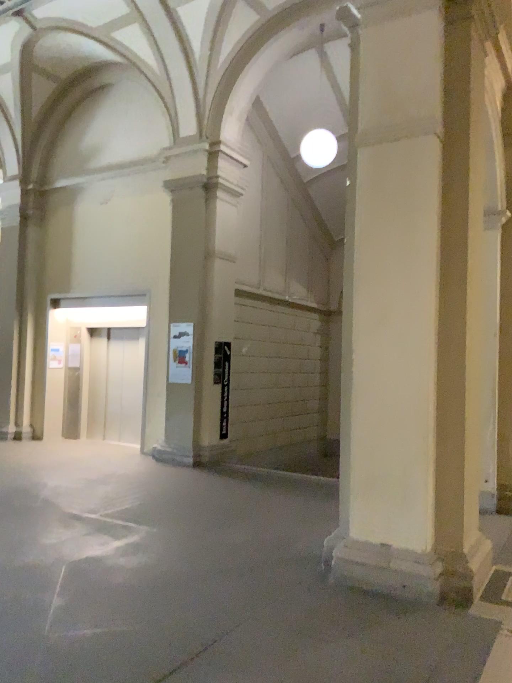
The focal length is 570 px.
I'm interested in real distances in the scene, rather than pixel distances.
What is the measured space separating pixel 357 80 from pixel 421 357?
2192 mm

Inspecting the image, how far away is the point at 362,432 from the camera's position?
160 inches

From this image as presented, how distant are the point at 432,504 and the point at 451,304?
4.52ft

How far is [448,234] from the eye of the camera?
3924mm

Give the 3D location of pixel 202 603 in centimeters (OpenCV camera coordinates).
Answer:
(-34, 163, 352)

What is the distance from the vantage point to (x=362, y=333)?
13.4 ft

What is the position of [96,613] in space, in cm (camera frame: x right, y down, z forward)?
(-94, 160, 332)

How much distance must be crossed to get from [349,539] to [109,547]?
1.88 metres

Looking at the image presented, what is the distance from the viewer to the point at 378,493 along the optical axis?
3.96 meters

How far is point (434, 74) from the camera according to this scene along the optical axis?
3955 millimetres

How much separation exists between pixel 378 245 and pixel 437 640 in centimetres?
251

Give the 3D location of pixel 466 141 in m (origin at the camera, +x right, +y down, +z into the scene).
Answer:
(1.54, -1.45, 4.17)

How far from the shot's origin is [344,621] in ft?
11.0

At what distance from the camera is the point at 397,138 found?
4.01 meters

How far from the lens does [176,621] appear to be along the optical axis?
3.26 meters

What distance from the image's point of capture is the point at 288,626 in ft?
10.7

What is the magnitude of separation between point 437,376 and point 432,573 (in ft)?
4.29
